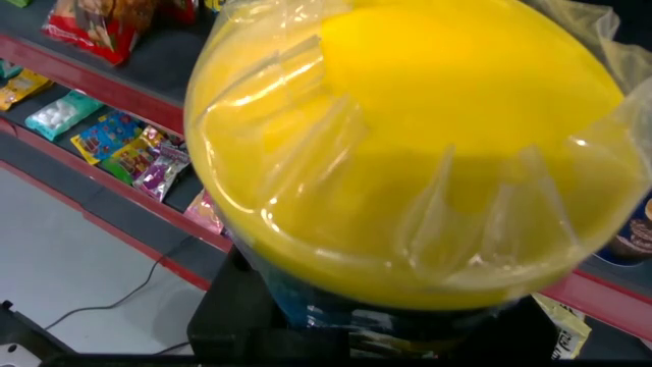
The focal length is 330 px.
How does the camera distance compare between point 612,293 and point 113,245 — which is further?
point 113,245

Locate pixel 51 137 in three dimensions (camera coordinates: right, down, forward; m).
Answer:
(-0.769, -0.138, 0.944)

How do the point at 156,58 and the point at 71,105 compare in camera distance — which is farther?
the point at 71,105

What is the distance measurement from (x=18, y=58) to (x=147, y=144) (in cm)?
40.6

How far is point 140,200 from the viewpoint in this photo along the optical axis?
87.3 centimetres

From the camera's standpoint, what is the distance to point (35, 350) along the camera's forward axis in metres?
0.345

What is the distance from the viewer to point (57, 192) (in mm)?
1333

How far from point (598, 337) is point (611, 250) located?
1.740ft

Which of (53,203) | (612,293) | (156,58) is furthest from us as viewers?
(53,203)

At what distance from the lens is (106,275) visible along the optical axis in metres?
1.259

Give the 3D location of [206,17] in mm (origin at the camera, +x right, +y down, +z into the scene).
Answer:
(-198, -281, 560)

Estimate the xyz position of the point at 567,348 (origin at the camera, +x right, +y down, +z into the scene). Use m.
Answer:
(0.452, 0.301, 0.625)

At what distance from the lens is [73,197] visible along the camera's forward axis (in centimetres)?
130.6

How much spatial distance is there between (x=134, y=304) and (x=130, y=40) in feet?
3.393

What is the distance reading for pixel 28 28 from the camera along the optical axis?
542mm

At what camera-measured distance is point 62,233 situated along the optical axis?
1.345 m

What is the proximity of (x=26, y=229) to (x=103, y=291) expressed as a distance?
1.513 ft

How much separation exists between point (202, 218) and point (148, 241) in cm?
53.2

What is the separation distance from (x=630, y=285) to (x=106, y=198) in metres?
1.498

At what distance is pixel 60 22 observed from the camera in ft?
1.648

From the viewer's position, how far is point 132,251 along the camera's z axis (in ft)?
4.257

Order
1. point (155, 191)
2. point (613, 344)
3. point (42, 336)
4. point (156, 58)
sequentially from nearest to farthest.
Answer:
point (42, 336)
point (156, 58)
point (613, 344)
point (155, 191)
